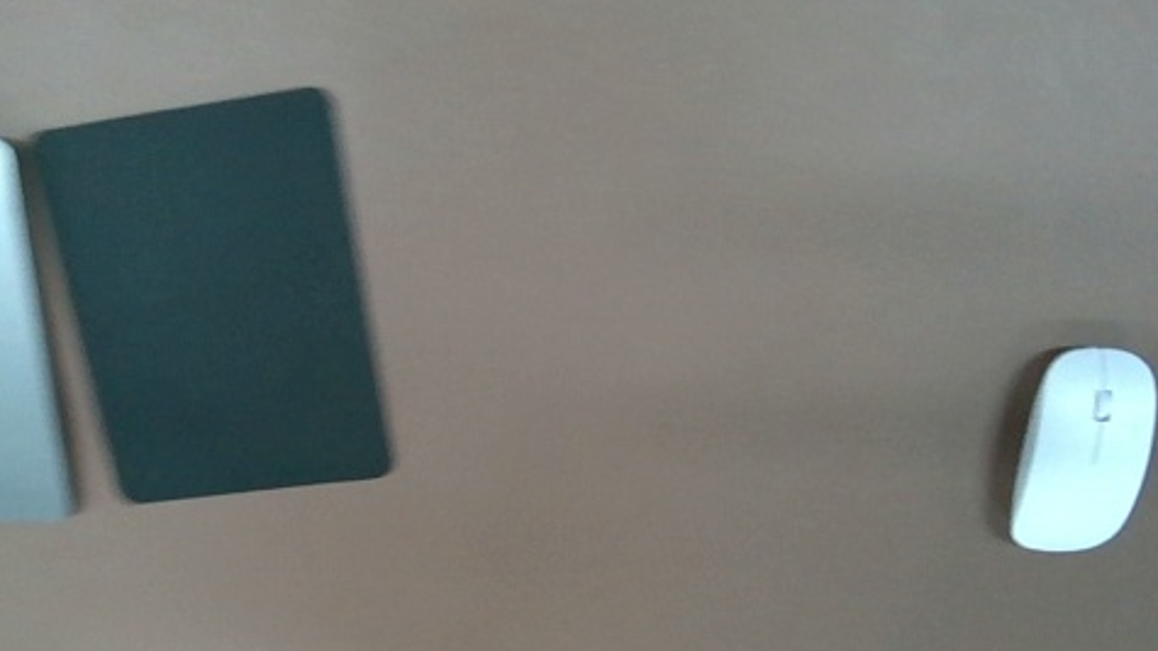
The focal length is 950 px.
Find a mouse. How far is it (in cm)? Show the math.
Location: (1086, 447)
Edge pixels: (1066, 552), (1107, 346)
Size in pixels = √((1107 − 1066)² + (552 − 346)²) = 210 px
Physical size ≈ 11.3 cm
Depth = focal length × physical size / size in pixels = 950 × 11.3 / 210 = 51.1 cm
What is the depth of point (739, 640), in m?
0.550
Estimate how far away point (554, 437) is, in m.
0.518
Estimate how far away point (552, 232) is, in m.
0.484
